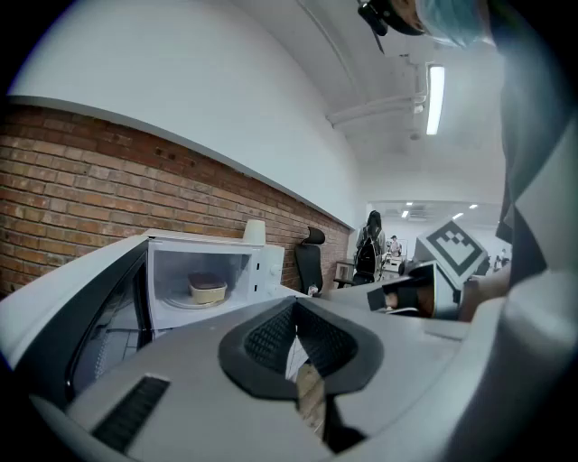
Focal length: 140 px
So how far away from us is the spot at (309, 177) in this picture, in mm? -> 1286 millimetres.
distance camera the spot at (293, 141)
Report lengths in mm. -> 1067 millimetres.
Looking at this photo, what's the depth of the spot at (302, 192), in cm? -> 122.1 centimetres.
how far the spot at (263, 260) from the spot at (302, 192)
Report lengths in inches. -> 35.7 inches.
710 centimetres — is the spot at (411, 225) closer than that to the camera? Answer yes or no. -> Yes.
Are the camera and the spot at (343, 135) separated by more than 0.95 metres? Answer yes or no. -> Yes.
